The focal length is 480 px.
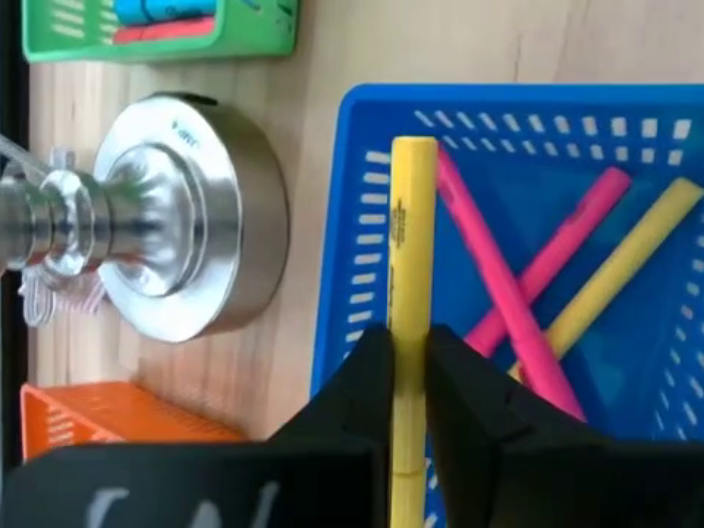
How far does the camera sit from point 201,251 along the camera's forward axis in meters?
0.223

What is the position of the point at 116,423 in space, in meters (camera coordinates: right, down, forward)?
(-0.127, 0.086, 0.259)

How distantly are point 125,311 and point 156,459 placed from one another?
257 millimetres

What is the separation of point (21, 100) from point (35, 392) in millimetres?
223

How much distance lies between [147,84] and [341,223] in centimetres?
20.5

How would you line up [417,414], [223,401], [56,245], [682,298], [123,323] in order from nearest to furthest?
[417,414]
[682,298]
[56,245]
[223,401]
[123,323]

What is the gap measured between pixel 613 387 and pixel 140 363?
28.0cm

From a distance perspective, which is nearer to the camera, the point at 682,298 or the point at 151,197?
the point at 682,298

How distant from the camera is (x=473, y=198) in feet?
0.553

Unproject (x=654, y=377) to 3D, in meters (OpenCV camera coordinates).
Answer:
(0.099, 0.037, 0.150)

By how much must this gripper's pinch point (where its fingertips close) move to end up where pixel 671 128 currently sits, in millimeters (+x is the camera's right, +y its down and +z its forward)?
(64, -53, 3)

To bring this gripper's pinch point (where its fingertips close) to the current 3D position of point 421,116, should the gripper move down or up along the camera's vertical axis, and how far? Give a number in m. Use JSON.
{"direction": "up", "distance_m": 0.066}

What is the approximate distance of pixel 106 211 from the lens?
204 millimetres

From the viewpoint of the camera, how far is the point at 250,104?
0.804ft

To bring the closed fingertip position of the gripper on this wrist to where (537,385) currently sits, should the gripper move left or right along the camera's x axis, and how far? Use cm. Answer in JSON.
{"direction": "right", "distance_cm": 4.8}

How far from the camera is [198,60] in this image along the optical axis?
0.864 feet

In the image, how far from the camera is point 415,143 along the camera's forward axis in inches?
3.57

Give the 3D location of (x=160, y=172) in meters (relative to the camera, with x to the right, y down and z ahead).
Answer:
(-0.089, -0.043, 0.224)

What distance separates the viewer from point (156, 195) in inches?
8.75

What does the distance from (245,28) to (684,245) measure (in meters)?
0.177

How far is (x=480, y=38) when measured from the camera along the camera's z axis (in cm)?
17.8

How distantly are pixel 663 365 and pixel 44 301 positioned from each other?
1.108 ft

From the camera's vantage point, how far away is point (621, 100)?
10.5 centimetres

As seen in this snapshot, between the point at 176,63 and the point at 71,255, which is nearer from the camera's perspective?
the point at 71,255

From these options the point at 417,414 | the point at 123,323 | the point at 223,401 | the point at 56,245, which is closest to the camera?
the point at 417,414

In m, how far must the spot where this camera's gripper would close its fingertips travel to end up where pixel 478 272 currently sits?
0.083

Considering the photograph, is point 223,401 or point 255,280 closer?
point 255,280
